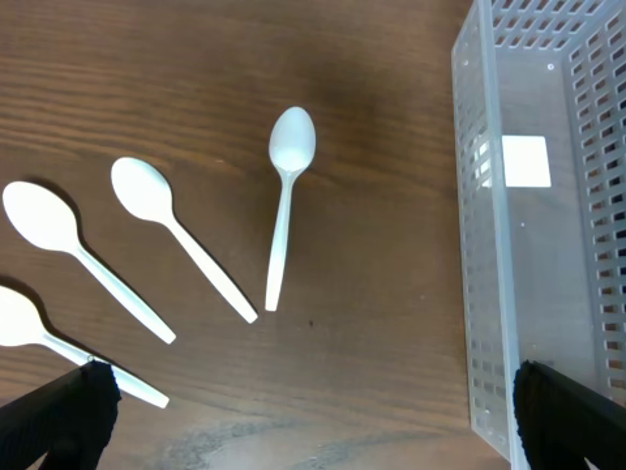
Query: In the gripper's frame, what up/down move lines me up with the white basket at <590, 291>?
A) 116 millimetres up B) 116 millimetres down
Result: B
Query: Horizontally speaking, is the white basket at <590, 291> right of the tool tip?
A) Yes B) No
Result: A
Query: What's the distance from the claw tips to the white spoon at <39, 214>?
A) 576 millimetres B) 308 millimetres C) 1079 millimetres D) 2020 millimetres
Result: B
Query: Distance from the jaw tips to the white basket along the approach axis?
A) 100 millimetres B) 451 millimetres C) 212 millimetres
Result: C
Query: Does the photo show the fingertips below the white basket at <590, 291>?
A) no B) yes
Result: B
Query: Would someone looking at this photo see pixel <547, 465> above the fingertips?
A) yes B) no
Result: B
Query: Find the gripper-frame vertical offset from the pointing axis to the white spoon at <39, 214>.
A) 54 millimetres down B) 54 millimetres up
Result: A
